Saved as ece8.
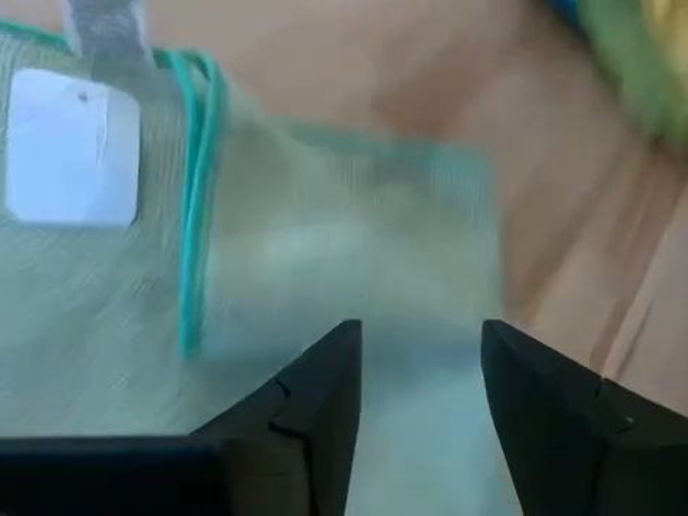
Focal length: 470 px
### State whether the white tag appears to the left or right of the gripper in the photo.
Left

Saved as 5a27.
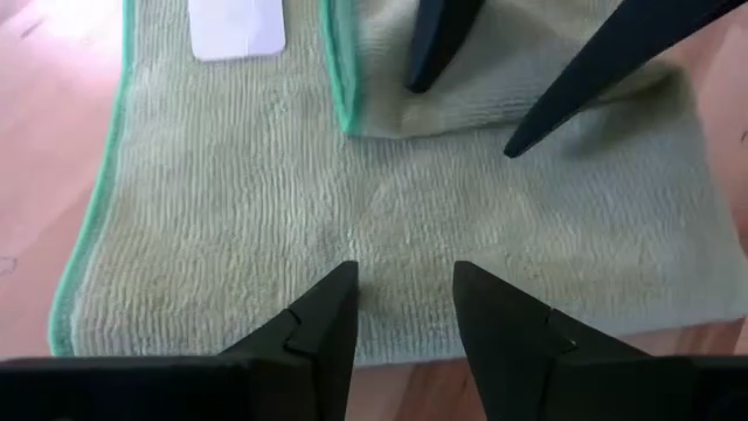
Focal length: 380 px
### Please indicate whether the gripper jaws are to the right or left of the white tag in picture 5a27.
Right

